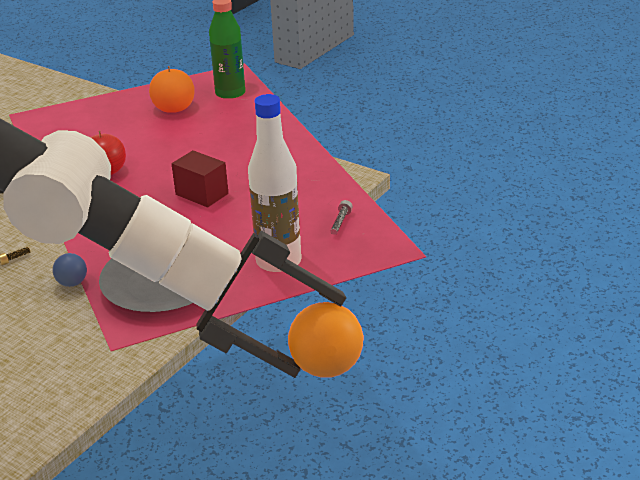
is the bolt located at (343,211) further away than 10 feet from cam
no

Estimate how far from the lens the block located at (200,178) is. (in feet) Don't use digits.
five feet

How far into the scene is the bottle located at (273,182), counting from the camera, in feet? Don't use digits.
four feet

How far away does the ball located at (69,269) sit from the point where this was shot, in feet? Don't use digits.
four feet

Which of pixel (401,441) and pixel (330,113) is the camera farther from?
pixel (330,113)

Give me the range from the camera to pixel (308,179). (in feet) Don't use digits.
five feet

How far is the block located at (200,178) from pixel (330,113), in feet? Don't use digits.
six feet

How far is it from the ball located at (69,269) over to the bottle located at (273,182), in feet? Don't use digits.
one foot

